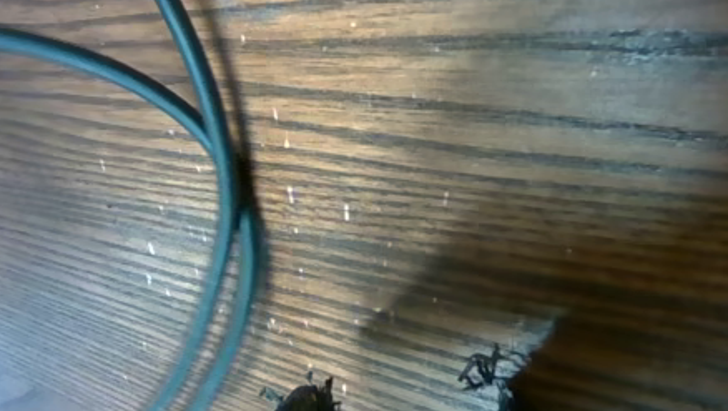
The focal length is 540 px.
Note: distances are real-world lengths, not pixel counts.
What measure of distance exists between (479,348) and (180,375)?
95 mm

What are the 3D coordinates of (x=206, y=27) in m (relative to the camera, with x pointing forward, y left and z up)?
(0.100, 0.028, 0.032)

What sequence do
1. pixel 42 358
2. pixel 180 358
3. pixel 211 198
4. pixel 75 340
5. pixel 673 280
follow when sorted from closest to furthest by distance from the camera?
1. pixel 673 280
2. pixel 211 198
3. pixel 180 358
4. pixel 75 340
5. pixel 42 358

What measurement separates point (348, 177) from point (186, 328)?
0.075 meters

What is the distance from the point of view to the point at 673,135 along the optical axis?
63 mm

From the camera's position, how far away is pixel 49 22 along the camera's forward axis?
0.414 feet

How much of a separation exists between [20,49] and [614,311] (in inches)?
5.60

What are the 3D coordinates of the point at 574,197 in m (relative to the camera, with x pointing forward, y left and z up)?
(0.073, -0.029, 0.001)

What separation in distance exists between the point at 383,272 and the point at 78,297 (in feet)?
0.381

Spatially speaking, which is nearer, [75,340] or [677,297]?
[677,297]

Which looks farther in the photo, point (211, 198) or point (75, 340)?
point (75, 340)

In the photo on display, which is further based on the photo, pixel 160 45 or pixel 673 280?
pixel 160 45

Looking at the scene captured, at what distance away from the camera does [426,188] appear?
0.086 m

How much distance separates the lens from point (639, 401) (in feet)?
0.256

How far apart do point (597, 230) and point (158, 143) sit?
92 mm

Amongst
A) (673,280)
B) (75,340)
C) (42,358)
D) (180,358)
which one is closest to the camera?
(673,280)

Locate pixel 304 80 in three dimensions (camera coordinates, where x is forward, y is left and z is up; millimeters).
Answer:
(92, 10, 21)

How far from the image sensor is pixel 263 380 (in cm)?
13.3

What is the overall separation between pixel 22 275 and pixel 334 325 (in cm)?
13.1

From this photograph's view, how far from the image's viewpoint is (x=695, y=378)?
0.235 ft

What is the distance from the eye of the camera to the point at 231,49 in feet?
0.324

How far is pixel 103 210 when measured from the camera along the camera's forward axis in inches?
5.66

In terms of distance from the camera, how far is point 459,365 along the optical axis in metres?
0.096
